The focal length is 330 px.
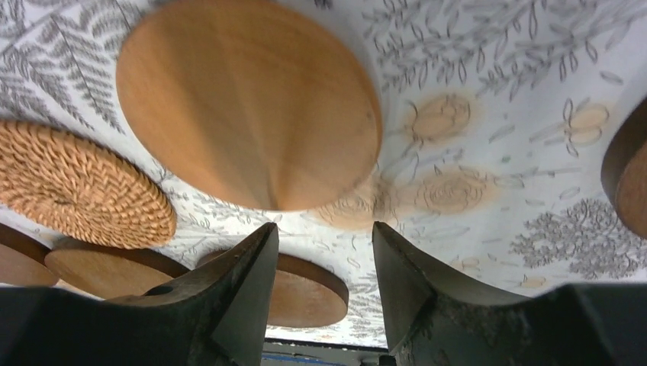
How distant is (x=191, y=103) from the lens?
10.7 centimetres

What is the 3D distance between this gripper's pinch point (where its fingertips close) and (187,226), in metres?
0.09

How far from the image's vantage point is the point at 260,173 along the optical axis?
0.428 ft

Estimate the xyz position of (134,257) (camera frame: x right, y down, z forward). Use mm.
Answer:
(-122, 45, 207)

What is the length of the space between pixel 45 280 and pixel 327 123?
0.938 ft

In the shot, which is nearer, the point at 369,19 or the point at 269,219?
the point at 369,19

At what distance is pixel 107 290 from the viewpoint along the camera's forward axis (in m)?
0.26

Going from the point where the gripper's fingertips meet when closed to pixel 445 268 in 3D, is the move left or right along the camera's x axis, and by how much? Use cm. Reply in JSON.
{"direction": "right", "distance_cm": 3.3}

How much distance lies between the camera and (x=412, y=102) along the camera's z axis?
0.10 m

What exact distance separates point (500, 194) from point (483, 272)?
7.0 cm

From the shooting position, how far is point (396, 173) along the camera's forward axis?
0.428ft

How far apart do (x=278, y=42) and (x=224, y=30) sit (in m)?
0.01

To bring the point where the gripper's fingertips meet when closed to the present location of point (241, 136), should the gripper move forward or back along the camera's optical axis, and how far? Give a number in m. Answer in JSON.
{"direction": "back", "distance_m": 0.033}

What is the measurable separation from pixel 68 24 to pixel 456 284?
132 millimetres

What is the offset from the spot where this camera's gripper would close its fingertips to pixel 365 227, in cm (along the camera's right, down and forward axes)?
(2.0, 0.2, 1.4)

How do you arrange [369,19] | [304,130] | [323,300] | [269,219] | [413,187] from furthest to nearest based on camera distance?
[323,300], [269,219], [413,187], [304,130], [369,19]

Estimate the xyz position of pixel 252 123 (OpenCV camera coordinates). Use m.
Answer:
(-0.025, -0.021, 0.111)

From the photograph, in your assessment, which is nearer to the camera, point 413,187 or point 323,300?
point 413,187

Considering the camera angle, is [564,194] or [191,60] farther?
[564,194]

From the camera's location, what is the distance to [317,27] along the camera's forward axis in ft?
0.29

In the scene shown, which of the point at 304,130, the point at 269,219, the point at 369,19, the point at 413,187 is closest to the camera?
the point at 369,19

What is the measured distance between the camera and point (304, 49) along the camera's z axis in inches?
3.56

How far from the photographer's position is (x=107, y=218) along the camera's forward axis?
0.18 metres

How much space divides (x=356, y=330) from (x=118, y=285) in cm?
19.5

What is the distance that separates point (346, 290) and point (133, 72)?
175 millimetres

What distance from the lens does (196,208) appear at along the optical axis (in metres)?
0.17

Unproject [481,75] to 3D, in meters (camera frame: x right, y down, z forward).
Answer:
(0.045, -0.032, 0.095)
